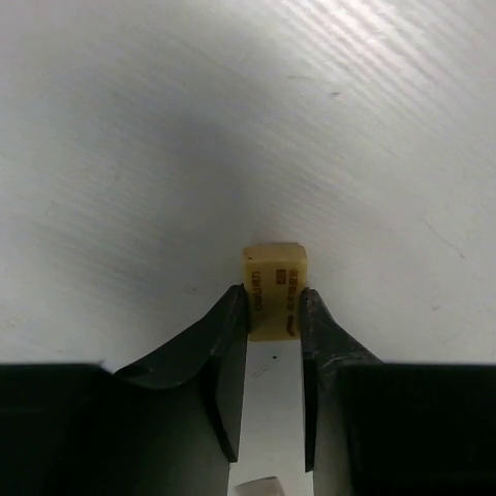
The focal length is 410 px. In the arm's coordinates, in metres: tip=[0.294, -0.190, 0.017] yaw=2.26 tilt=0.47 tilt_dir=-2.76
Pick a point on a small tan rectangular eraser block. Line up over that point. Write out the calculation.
Small tan rectangular eraser block: at (274, 274)
Where the gripper would land: (275, 297)
Offset right in the image ≈ -0.001 m
Offset up in the image ≈ 0.014 m
Image right, in the arm's axes = (cos(yaw), sin(yaw)) = (cos(2.26), sin(2.26)) = (-0.636, 0.772)
Image up, in the arm's axes = (-sin(yaw), cos(yaw)) = (-0.772, -0.636)
Move = offset right * image right + offset up * image up = -0.001 * (-0.636, 0.772) + 0.014 * (-0.772, -0.636) = (-0.010, -0.010) m
Target = tip + move = (0.294, -0.190) + (-0.010, -0.010) = (0.284, -0.200) m
Distance to move = sqrt((-0.010)^2 + (-0.010)^2) = 0.014 m
Lined up to begin with (within 0.02 m)? 0.014 < 0.02, so yes
